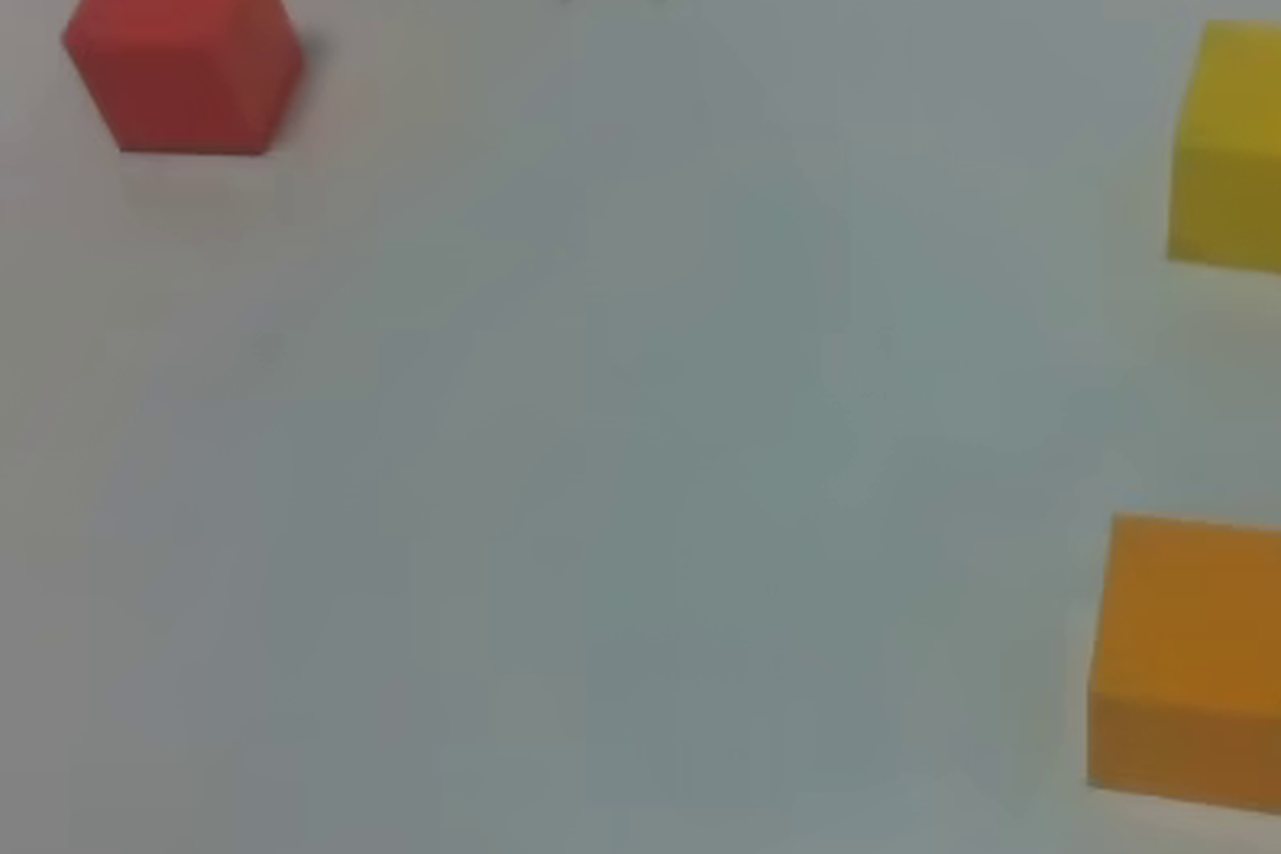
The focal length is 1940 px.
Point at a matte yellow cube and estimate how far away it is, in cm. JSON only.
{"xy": [1269, 147], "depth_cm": 41.8}
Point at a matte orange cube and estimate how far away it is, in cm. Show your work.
Location: (1214, 613)
Edge pixels: (1192, 801), (1222, 524)
Apparent size = sqrt((1222 - 1192)**2 + (801 - 524)**2) = 279 px
Actual size ~ 5.2 cm
Distance = focal length * actual size / apparent size = 1940 * 5.2 / 279 = 36.2 cm
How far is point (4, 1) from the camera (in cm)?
54.9
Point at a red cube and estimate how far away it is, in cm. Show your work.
Location: (186, 46)
Edge pixels: (65, 40), (298, 49)
Apparent size = sqrt((298 - 65)**2 + (49 - 40)**2) = 233 px
Actual size ~ 5.9 cm
Distance = focal length * actual size / apparent size = 1940 * 5.9 / 233 = 49.1 cm
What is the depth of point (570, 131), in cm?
49.7
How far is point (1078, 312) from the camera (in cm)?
44.5
